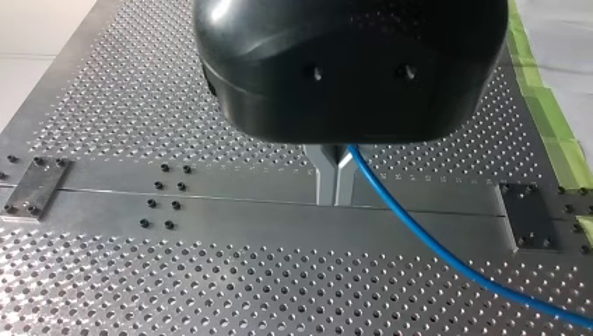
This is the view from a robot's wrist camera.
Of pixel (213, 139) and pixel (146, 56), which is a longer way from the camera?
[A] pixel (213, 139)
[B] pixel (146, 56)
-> B
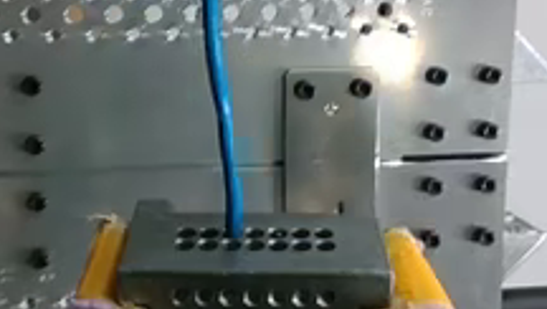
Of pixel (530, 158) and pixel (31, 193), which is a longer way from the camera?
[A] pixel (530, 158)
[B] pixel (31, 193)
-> A
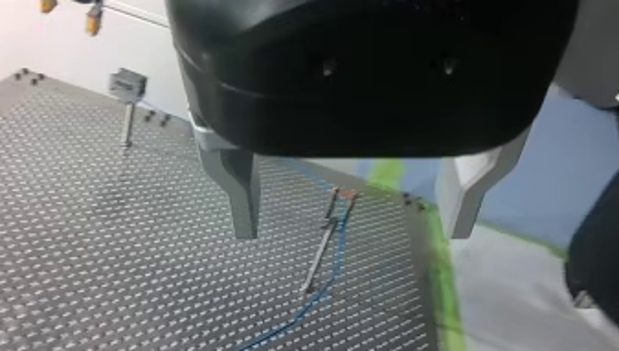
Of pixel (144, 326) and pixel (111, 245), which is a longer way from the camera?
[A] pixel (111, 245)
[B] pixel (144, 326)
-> A
